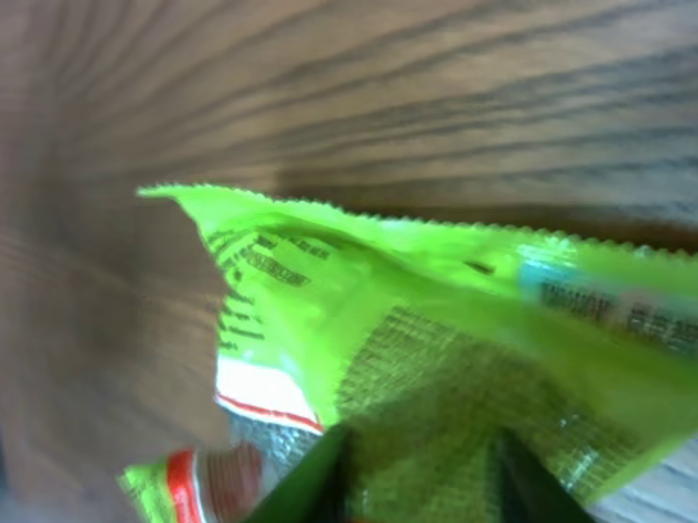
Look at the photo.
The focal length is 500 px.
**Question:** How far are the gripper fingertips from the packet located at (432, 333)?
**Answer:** 25 millimetres

